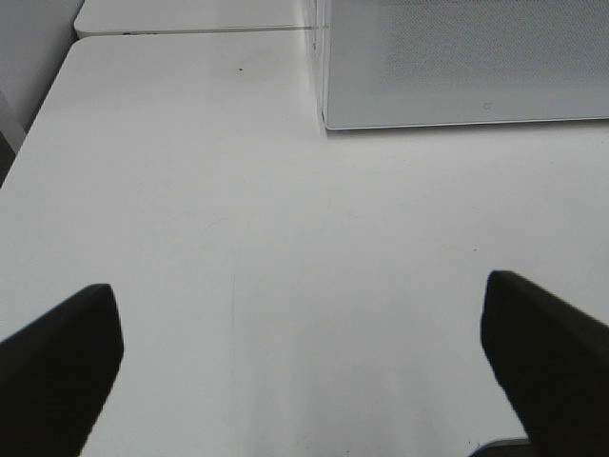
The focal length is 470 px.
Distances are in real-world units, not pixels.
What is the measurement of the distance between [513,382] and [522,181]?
44.3 cm

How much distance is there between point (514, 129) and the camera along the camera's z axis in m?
0.559

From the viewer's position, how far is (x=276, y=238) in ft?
1.510

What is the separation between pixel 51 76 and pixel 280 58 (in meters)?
0.329

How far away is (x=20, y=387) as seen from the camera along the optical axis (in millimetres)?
81

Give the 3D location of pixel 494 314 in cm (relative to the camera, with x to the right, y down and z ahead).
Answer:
(4.7, 2.6, 11.6)

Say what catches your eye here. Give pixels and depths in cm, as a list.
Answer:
- microwave (456, 67): 49.5 cm

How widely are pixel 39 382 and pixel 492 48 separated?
19.71 inches

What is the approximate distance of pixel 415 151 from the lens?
21.17 inches

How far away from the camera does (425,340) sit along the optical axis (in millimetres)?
389

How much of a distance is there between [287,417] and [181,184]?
270 millimetres

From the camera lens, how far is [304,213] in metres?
0.481

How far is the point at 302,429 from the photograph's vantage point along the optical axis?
0.346 meters

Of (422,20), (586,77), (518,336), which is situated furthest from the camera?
(586,77)

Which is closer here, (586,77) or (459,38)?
(459,38)

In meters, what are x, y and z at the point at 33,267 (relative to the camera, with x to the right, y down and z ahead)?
(-0.251, 0.056, 0.443)

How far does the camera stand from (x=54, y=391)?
0.092 m

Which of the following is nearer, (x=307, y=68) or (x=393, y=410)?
(x=393, y=410)
